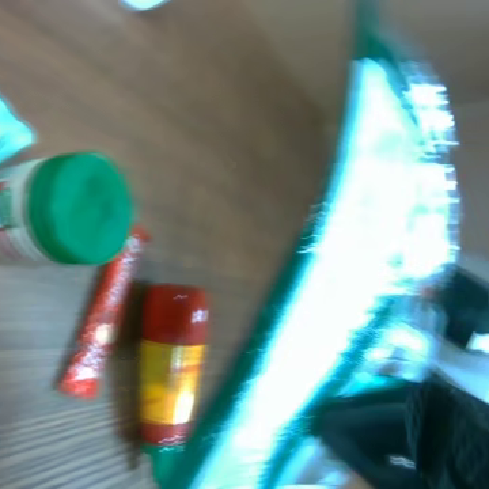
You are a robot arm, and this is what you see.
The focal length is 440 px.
**Question:** Say the depth of the small green-lidded jar seen at x=49, y=215. I need it in metres. Roughly is fine. Number only.
**Answer:** 0.23

**Question:** Sighting down the gripper, is the small green-lidded jar seen at x=49, y=215 within 0.05 metres of that line?
**Answer:** no

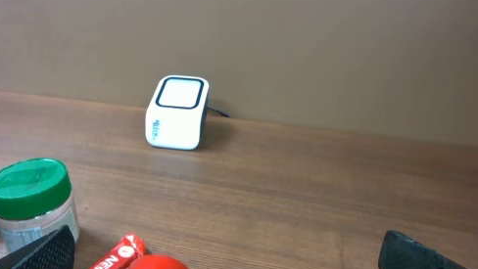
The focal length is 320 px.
**Question:** Say the depth of the small green-lidded jar seen at x=28, y=188. I need it in metres. Roughly is fine. Number only.
**Answer:** 0.28

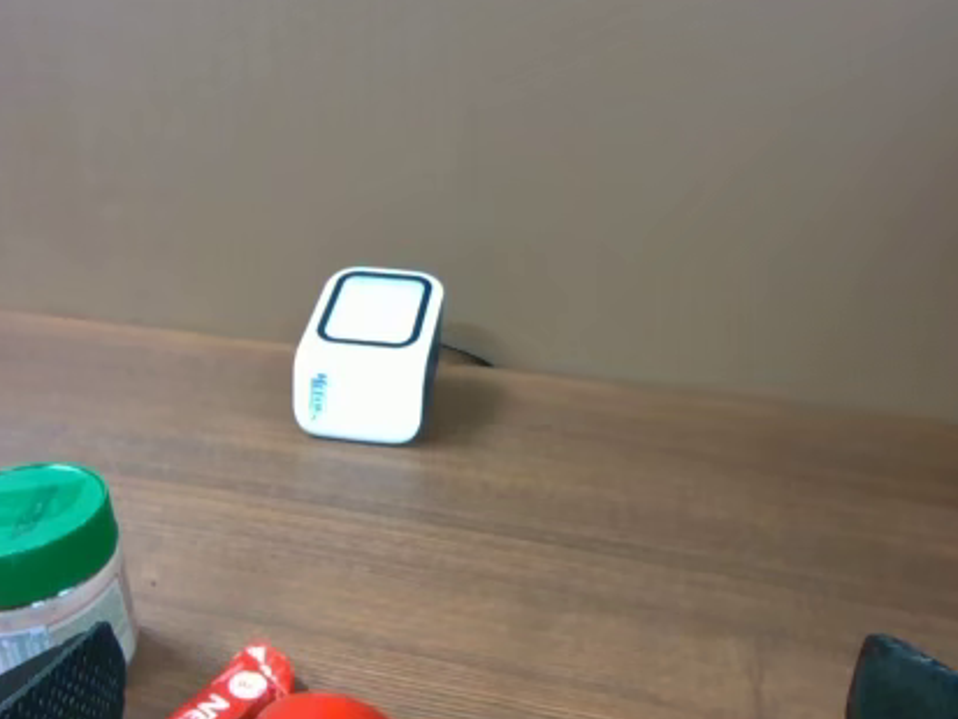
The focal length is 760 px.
**Question:** Say the depth of the small green-lidded jar seen at x=17, y=534. I need it in metres. Roughly is fine. Number only.
**Answer:** 0.28

